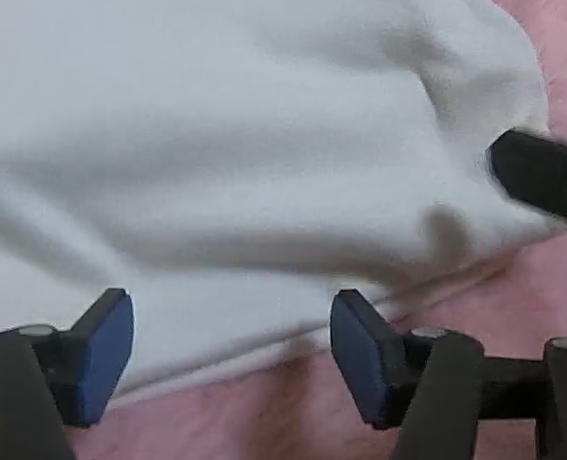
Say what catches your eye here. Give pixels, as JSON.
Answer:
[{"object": "small white garment", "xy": [181, 66]}]

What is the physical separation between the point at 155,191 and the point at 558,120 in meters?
0.182

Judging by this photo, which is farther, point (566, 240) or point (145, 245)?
point (566, 240)

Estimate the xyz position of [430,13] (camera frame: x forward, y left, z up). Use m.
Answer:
(0.231, -0.057, 0.081)

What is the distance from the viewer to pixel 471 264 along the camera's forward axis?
0.656 ft

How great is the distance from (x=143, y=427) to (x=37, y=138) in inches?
3.50

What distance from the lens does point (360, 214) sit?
196 mm

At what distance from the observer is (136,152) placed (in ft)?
0.612

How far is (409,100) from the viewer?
221 millimetres

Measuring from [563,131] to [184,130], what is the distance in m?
0.169

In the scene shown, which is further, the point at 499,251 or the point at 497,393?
the point at 499,251

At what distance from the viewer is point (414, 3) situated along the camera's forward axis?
23.2 centimetres

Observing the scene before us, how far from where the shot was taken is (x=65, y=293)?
173mm

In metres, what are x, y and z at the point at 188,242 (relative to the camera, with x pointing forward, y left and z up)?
(0.184, 0.027, -0.004)

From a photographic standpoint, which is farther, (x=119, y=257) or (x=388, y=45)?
(x=388, y=45)

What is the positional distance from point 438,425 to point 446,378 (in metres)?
0.013

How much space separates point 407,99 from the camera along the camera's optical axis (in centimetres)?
22.1

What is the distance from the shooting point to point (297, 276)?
18.9 centimetres
